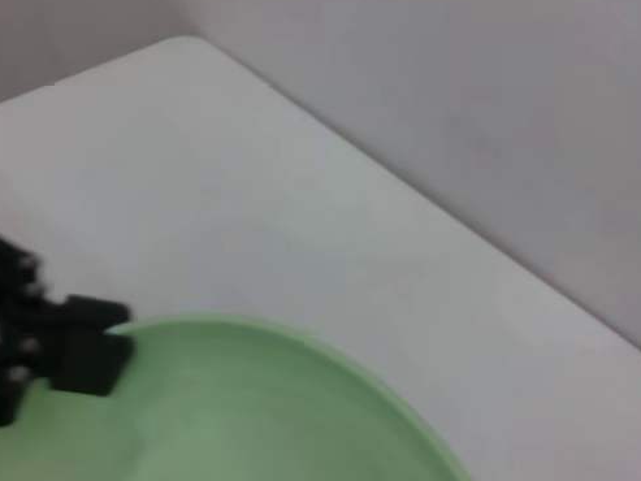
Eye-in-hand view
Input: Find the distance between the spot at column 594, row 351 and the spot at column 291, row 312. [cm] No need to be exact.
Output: Around 17 centimeters.
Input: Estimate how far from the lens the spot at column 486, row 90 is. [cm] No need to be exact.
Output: Around 44 centimeters.
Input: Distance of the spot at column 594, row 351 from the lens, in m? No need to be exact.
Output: Maybe 0.44 meters.
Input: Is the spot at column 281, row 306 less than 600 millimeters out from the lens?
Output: Yes.
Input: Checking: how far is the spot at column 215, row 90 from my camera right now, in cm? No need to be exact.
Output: Estimated at 61 centimeters.
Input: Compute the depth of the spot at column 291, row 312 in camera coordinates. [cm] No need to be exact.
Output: Approximately 46 centimeters.
